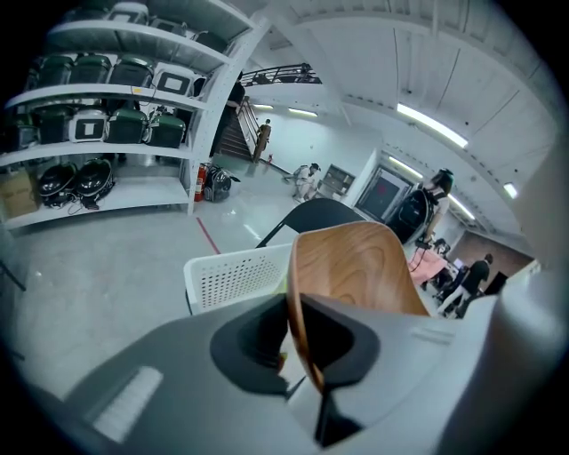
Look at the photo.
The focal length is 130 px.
Estimate the distance from the camera to the white basket near (x=236, y=275). I need it in inches. Round it. I'd say 13 inches.
How far back from the lens is the spot at pixel (x=311, y=129) in inches? Round it. Roughly 156 inches.
Compute the depth of the spot at pixel (x=324, y=203) in camera coordinates. I need it in inches. Round it. Its depth is about 19 inches.
What's the distance from my viewpoint to the spot at pixel (x=355, y=266) in inches? Round it. 6 inches or so.
Camera-to-spot at pixel (x=268, y=206) range in inches? Round it. Looks like 87 inches.
